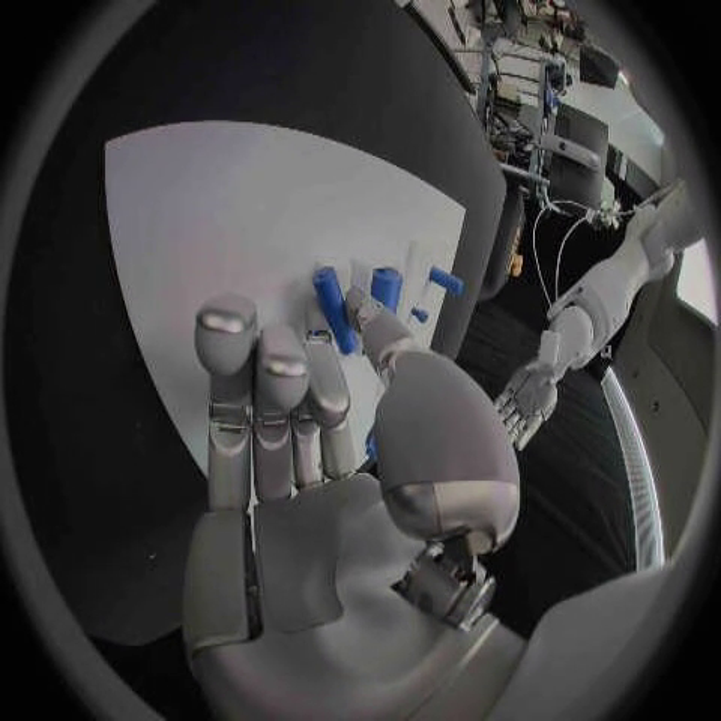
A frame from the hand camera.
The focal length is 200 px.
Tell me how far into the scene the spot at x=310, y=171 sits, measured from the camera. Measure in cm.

10.2 centimetres

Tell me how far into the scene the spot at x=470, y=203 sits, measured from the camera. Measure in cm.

28.9 centimetres

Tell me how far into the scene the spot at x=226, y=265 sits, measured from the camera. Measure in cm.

9.3 centimetres

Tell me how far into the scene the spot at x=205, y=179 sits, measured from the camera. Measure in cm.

6.6 centimetres

